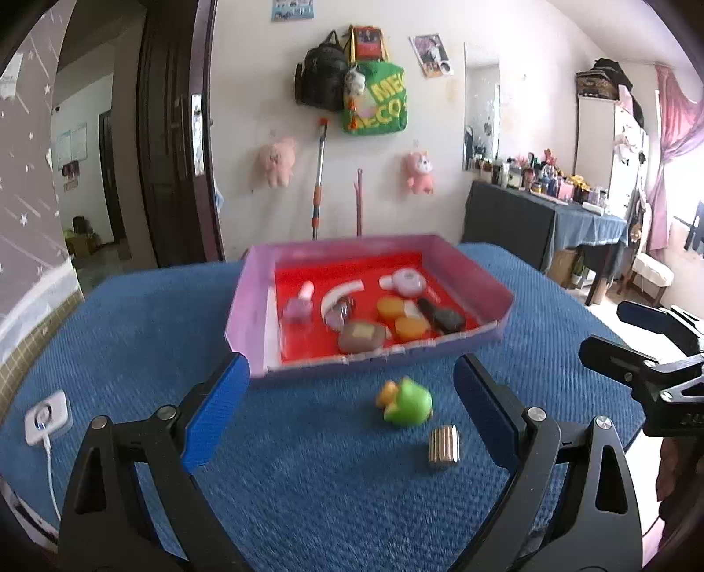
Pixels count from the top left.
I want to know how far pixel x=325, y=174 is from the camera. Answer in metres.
Around 1.319 metres
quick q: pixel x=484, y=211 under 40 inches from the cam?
No
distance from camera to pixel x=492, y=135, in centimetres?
Around 141.4 centimetres
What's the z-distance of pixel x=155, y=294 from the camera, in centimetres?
Around 40.4 centimetres
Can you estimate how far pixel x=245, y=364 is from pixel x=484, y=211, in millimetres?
Around 1641 millimetres
